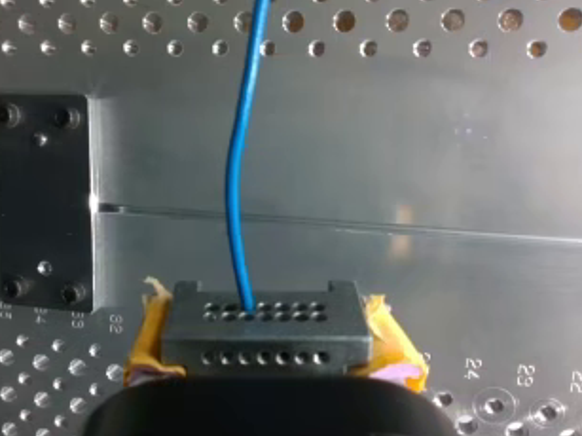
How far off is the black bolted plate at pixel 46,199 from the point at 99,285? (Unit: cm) The real-world distance between the point at 99,285 and the black bolted plate at pixel 46,199 is approximately 4.6 cm.
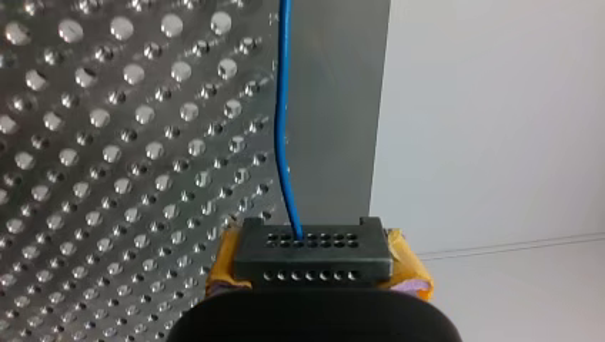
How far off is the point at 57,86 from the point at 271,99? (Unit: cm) The real-world distance between the point at 271,99 and the point at 57,86 is approximately 9.2 cm.
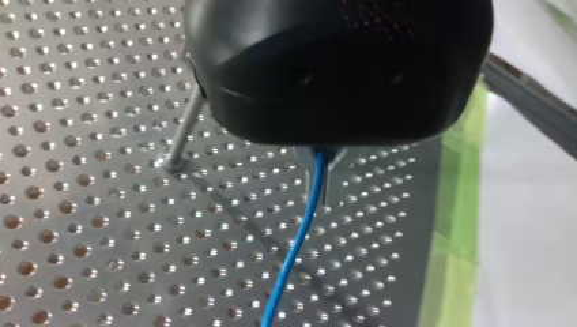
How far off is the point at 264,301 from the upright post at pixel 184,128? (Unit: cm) The real-world distance between the upright post at pixel 184,128 and the point at 264,301 is approximately 12.6 cm.
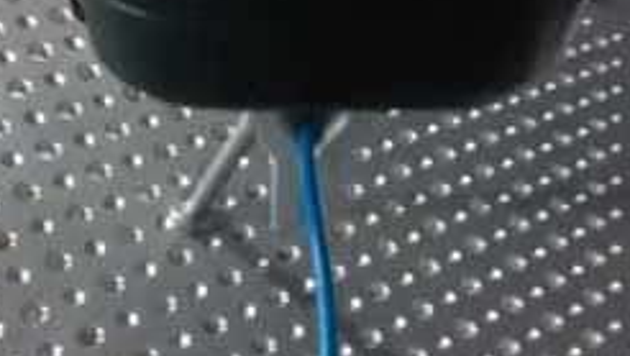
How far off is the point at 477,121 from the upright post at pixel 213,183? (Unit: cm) The real-world distance between the upright post at pixel 213,183 and the point at 477,121 is approximately 16.0 cm.
